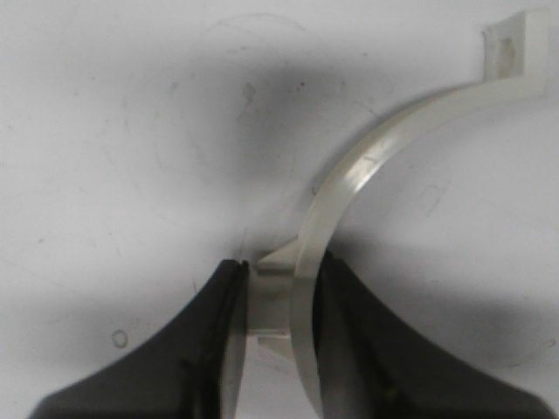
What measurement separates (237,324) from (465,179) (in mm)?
77

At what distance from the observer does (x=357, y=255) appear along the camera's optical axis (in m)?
0.129

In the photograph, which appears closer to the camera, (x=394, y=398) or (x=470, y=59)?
(x=394, y=398)

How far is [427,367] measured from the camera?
0.069 meters

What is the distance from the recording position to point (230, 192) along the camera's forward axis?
0.127 m

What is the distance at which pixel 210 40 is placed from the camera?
0.122 meters

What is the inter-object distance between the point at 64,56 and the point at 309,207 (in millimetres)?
83

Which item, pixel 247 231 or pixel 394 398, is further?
pixel 247 231

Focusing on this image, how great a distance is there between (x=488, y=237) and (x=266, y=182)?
0.068 meters

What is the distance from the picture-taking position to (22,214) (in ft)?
0.422

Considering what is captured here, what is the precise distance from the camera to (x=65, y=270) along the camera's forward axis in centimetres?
13.1

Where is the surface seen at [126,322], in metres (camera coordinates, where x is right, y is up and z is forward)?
(-0.047, -0.041, 0.133)

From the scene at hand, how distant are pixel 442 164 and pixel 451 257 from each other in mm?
28

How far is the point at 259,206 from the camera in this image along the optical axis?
5.02 inches

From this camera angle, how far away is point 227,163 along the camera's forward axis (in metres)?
0.126

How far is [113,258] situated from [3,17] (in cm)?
7.6

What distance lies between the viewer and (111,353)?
134mm

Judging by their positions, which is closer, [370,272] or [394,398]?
[394,398]

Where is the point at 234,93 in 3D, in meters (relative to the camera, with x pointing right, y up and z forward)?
(-0.013, 0.028, 0.124)

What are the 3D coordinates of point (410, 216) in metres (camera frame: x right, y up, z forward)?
(0.039, -0.008, 0.127)

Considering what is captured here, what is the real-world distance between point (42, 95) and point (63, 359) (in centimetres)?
8.0
